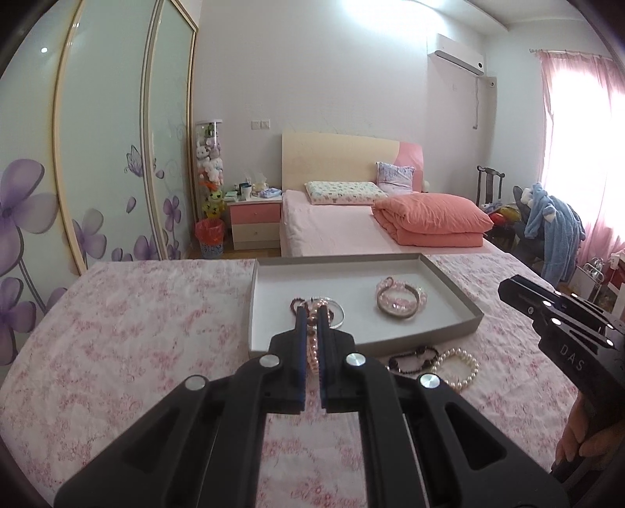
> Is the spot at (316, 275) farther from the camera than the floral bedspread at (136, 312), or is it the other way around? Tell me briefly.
The farther one is the spot at (316, 275).
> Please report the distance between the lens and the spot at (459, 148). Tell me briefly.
About 91.8 inches from the camera.
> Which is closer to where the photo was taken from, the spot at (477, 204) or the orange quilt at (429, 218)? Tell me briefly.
The orange quilt at (429, 218) is nearer the lens.
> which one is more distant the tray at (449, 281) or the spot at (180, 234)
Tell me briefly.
My answer is the spot at (180, 234).
